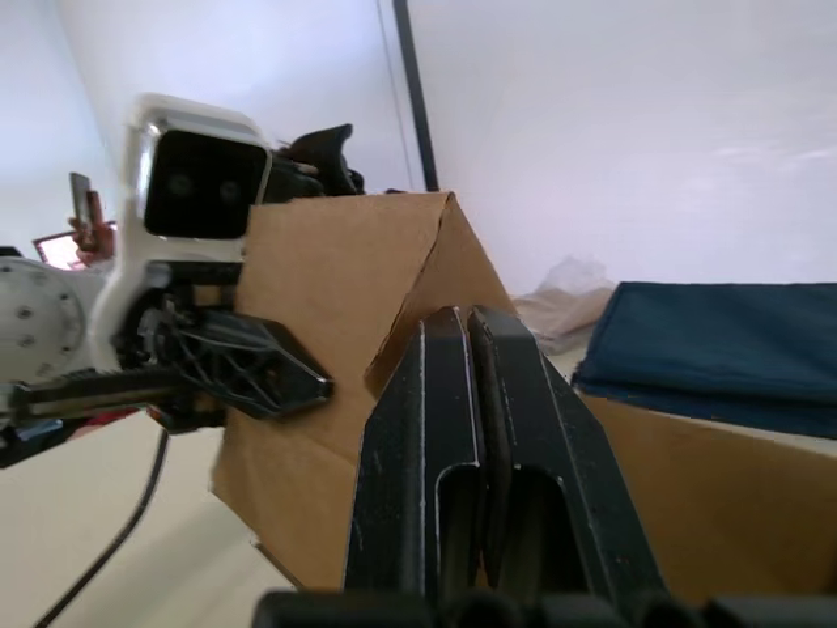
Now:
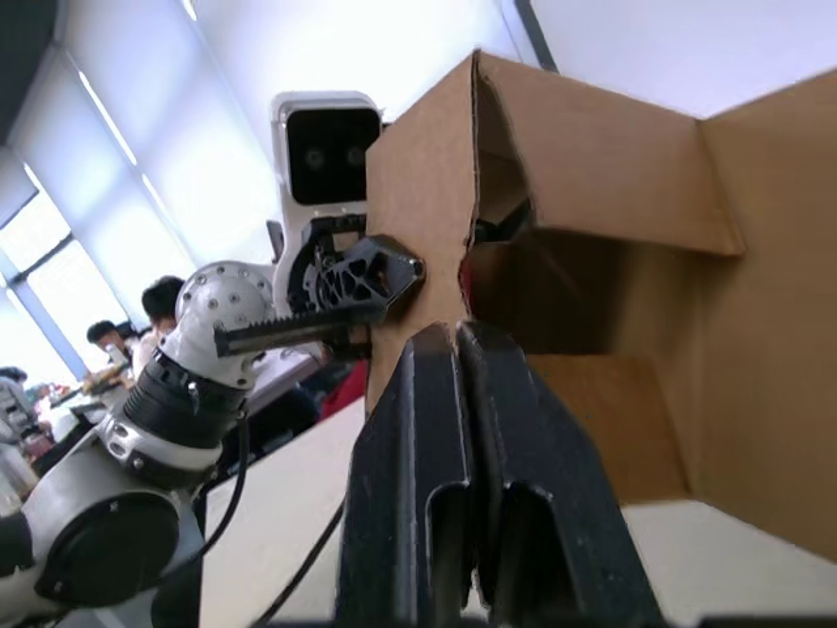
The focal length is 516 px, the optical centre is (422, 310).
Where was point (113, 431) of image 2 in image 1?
out of view
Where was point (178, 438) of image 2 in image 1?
out of view
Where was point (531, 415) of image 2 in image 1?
on the gripper
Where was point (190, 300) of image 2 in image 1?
out of view
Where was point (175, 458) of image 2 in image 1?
out of view
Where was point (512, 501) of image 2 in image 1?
on the gripper
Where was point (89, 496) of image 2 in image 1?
out of view
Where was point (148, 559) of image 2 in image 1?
out of view
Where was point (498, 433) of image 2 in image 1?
on the gripper
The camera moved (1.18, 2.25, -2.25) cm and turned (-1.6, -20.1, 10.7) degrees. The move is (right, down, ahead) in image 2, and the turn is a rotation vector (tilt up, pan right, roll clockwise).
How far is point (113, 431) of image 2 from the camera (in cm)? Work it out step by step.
Match in image 1: out of view, so can't triangulate
Estimated depth: about 27.0 cm
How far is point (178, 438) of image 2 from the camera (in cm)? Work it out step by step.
Match in image 1: out of view, so can't triangulate
Estimated depth: about 27.5 cm
